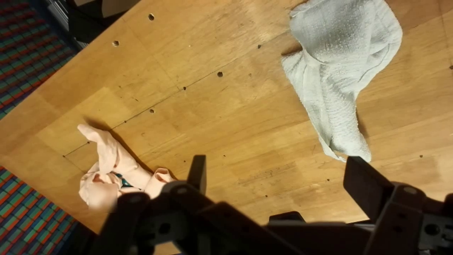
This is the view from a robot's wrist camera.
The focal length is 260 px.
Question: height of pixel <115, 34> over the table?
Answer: Its height is 0.0 inches.

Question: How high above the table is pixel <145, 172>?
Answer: Its height is 0.6 inches.

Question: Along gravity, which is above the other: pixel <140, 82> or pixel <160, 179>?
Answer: It's pixel <160, 179>.

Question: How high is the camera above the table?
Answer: The camera is at 14.9 inches.

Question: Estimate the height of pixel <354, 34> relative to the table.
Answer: Its height is 0.8 inches.

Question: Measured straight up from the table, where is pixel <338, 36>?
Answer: Its height is 0.6 inches.

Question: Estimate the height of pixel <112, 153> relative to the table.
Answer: It's 1.5 inches up.

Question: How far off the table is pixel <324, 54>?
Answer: It's 0.7 inches up.

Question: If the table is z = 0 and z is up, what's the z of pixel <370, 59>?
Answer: Its height is 0.7 inches.

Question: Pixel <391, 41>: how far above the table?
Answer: It's 0.7 inches up.

